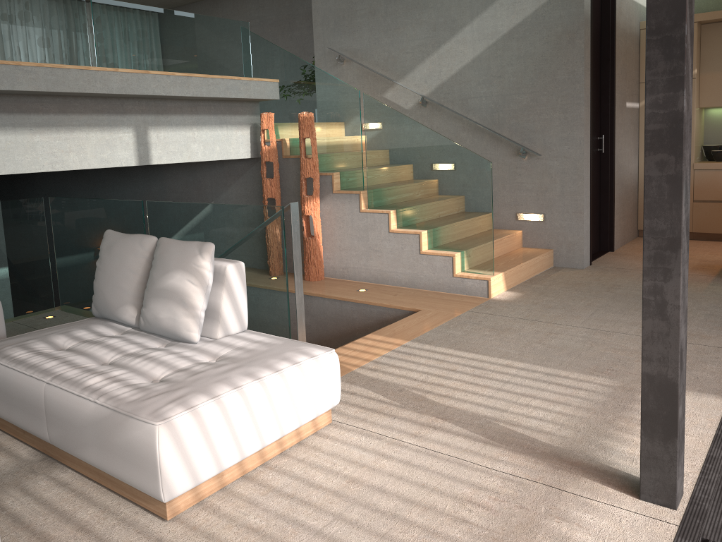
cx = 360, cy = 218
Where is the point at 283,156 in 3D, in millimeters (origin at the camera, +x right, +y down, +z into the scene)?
(-783, -632, 6318)

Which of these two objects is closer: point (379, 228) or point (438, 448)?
point (438, 448)

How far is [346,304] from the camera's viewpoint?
17.5ft

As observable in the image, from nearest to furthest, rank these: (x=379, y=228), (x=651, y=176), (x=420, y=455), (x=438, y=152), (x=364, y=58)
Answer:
(x=651, y=176), (x=420, y=455), (x=438, y=152), (x=379, y=228), (x=364, y=58)

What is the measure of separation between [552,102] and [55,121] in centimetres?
439

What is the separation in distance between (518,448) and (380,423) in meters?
0.65

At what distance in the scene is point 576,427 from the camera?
2.83 metres

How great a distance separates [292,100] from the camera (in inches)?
247

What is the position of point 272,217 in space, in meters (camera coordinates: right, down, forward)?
(-0.52, -0.01, 3.64)

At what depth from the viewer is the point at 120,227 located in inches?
182

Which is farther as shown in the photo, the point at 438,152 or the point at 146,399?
the point at 438,152

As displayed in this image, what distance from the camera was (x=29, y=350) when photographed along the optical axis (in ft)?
9.82

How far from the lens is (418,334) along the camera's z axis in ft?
14.0

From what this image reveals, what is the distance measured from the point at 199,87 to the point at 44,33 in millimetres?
1293

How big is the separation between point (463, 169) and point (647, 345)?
10.4 ft

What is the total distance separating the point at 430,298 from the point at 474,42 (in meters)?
2.84

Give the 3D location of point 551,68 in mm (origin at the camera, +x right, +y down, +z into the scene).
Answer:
(1828, -1447, 5993)

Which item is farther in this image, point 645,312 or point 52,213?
point 52,213

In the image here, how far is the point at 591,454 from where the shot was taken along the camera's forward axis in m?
2.59

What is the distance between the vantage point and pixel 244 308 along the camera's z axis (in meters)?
3.23

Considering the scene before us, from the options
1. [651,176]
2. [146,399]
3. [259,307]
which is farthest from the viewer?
[259,307]

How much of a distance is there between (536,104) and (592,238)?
163 cm

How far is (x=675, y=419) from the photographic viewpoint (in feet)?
7.06
